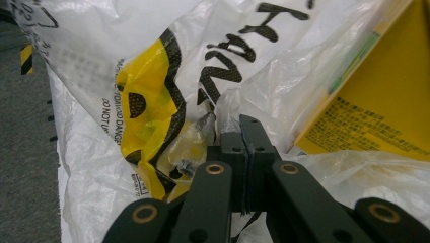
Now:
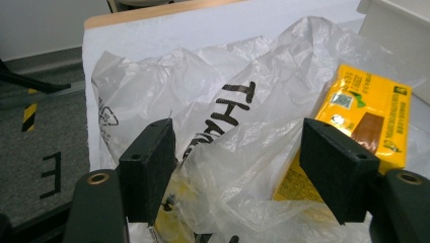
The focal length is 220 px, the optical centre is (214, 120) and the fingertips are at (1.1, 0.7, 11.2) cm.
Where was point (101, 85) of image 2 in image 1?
out of view
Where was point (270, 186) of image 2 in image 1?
[291, 129]
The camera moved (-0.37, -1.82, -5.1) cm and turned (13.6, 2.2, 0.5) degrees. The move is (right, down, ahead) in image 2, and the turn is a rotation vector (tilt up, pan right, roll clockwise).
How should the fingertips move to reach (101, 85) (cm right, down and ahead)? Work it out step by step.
Match in image 1: out of view, so can't triangulate
Depth ≈ 17.9 cm
Right of the camera = (x - centre x) · depth / focal length = (101 - 214) · 17.9 / 220 = -9.2 cm
Down from the camera = (y - centre y) · depth / focal length = (85 - 120) · 17.9 / 220 = -2.8 cm
From the fingertips = (right, down, depth) - fingertips = (-9.2, -2.8, 17.9) - (1.1, 0.7, 11.2) = (-10.3, -3.5, 6.7) cm
If I closed now, would that point be between the fingertips? no
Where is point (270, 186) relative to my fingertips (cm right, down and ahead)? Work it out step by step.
Match in image 1: (291, 129)
Lens distortion: small
Without the rotation = (291, 129) rotated by (-13.6, -2.2, -0.5) degrees = (285, 182)
Parallax in x = 285 - 270 = 15 px
Pixels from centre = 285 - 214 = 71 px
Depth = (focal length · move right - pixels from centre · move ahead) / parallax = (220 · (-0.37) - 71 · (-5.1)) / 15 = (-81.4 - (-362.1)) / 15 = 280.7 / 15 = 18.7 cm
Right of the camera = (x - centre x) · depth / focal length = (270 - 214) · 18.7 / 220 = 4.8 cm
Down from the camera = (y - centre y) · depth / focal length = (186 - 120) · 18.7 / 220 = 5.6 cm
From the fingertips = (right, down, depth) - fingertips = (4.8, 5.6, 18.7) - (1.1, 0.7, 11.2) = (3.7, 4.9, 7.5) cm
If I closed now, would that point be between the fingertips? no
